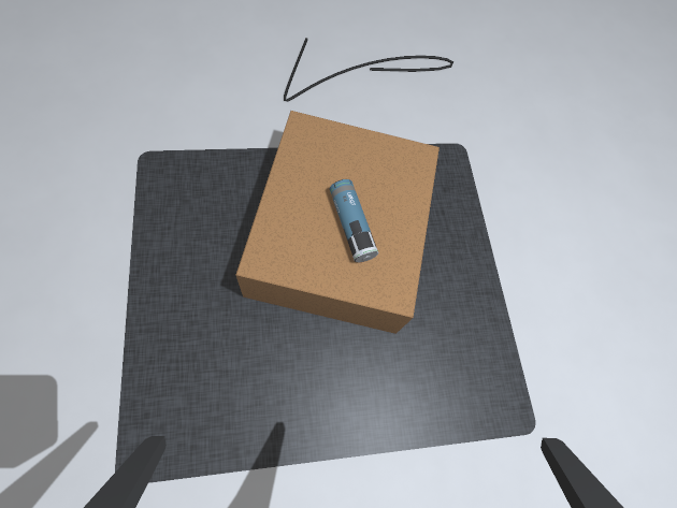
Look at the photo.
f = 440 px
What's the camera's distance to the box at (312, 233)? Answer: 37.3cm
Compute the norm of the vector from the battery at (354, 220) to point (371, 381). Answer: 14.8cm
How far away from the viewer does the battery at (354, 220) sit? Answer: 35.9cm
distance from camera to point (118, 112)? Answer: 47.5cm
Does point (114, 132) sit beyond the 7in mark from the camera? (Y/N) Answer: Y
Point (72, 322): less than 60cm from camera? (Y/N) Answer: Y
